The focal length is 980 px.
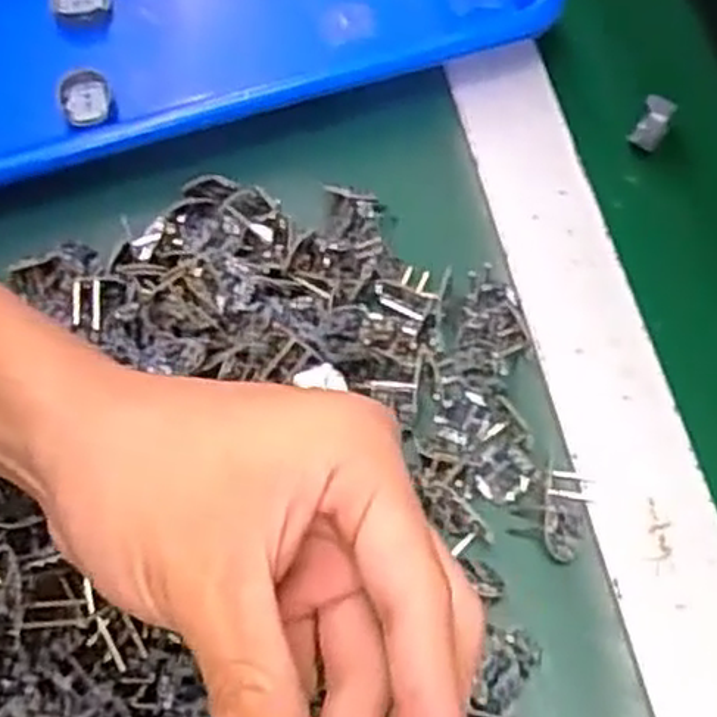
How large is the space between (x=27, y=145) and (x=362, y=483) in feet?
0.957

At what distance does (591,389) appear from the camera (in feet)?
1.345

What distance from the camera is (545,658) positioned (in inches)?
14.52

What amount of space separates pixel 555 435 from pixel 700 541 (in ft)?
0.221

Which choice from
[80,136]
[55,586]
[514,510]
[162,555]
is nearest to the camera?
[162,555]

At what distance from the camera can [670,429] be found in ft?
1.328

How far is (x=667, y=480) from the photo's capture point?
395mm

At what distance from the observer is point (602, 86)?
1.588 feet

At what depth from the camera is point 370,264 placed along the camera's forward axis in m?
0.421

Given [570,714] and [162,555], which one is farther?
[570,714]

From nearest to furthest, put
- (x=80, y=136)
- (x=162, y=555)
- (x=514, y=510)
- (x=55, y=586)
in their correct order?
(x=162, y=555) → (x=55, y=586) → (x=514, y=510) → (x=80, y=136)

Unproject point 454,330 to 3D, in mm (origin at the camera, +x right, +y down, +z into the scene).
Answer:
(41, -12, 417)

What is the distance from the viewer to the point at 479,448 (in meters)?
0.402

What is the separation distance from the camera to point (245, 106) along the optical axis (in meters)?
0.442

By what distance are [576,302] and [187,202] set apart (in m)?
0.177

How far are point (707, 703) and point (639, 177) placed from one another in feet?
0.808

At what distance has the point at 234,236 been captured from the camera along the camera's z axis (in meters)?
0.414

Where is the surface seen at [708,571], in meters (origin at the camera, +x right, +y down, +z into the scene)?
(0.134, 0.081, 0.380)

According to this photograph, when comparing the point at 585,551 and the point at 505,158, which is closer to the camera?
the point at 585,551

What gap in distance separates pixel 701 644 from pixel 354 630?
179mm

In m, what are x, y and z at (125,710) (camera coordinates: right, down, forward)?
(-0.077, 0.115, 0.342)

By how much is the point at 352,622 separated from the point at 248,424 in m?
0.057
